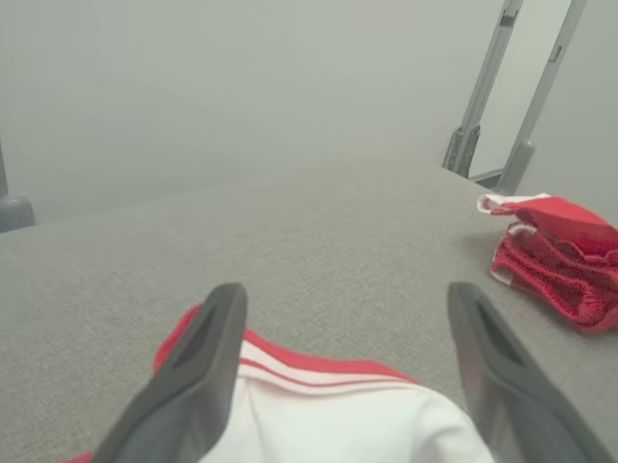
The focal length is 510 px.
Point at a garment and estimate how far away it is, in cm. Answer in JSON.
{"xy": [610, 282], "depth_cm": 34.4}
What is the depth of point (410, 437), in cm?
15.6
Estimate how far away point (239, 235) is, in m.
0.382
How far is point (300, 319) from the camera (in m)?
0.310
